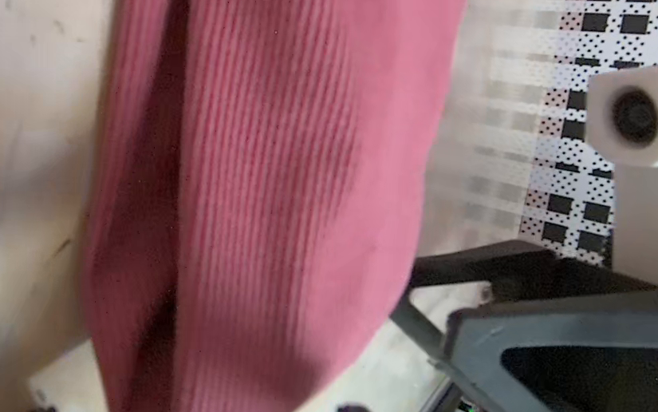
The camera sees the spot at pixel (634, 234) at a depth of 24.5 centimeters.
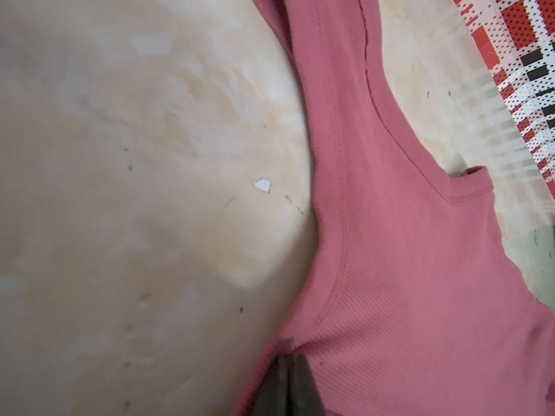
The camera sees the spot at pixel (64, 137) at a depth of 7.5 centimeters.
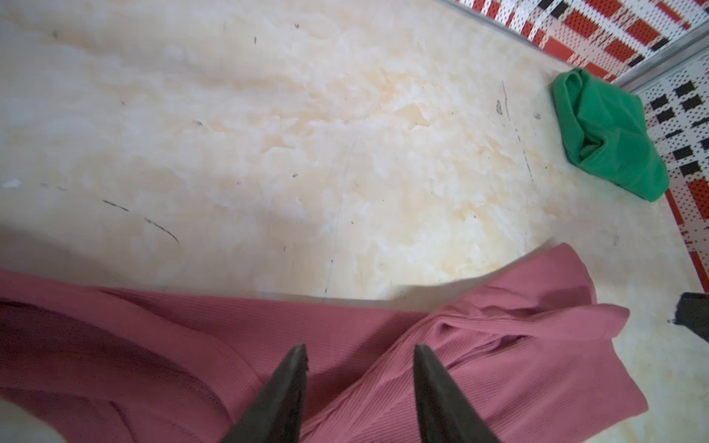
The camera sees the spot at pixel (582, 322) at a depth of 21.5 centimeters.
